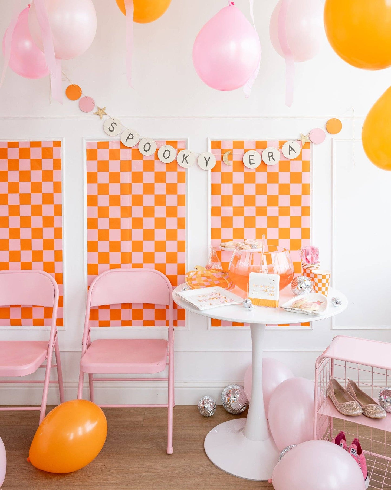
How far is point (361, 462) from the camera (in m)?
1.63
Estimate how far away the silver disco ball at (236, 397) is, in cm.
227.9
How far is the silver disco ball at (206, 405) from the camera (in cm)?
227.1
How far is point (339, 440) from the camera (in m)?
1.71
